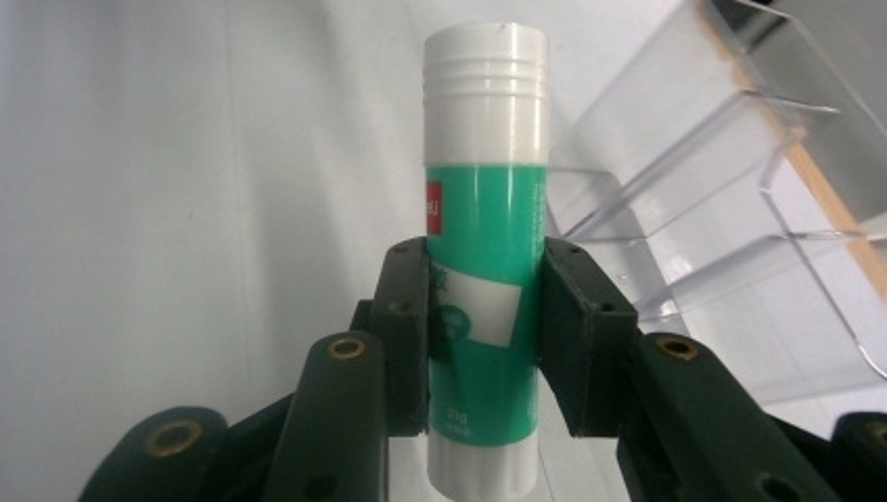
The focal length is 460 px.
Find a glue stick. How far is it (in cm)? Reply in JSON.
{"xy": [484, 57], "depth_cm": 8.3}
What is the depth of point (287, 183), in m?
0.173
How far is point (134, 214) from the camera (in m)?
0.146
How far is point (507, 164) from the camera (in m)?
0.085
